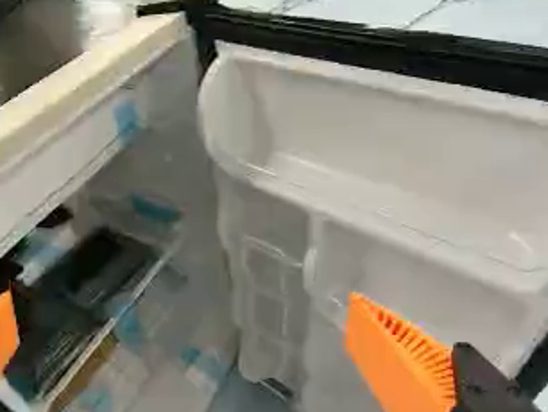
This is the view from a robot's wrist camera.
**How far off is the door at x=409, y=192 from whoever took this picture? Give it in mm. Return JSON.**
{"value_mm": 488}

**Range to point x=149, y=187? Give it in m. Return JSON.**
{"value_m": 0.759}

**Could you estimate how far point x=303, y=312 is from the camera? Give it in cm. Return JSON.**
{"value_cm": 64.9}

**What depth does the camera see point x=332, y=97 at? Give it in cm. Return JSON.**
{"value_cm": 47.0}

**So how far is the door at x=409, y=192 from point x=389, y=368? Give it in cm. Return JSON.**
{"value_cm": 35.2}

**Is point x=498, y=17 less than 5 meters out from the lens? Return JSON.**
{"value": true}

